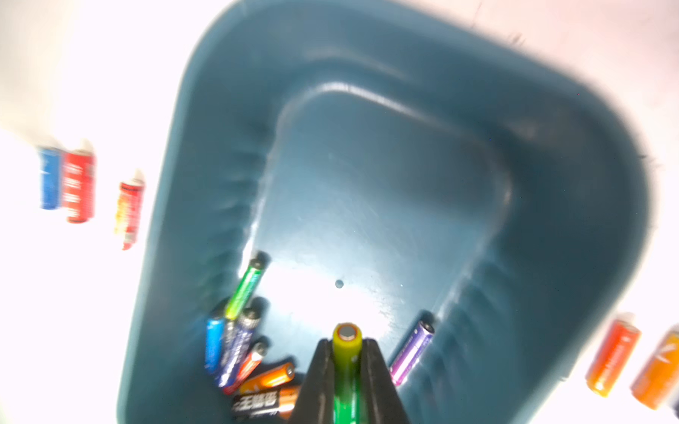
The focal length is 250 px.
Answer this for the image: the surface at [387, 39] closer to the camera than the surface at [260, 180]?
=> Yep
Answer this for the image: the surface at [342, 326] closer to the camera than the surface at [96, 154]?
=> Yep
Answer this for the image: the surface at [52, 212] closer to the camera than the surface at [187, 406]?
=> Nope
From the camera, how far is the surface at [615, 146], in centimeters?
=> Approx. 7.5 cm
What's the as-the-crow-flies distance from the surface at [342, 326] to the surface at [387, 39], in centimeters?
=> Approx. 9.4 cm
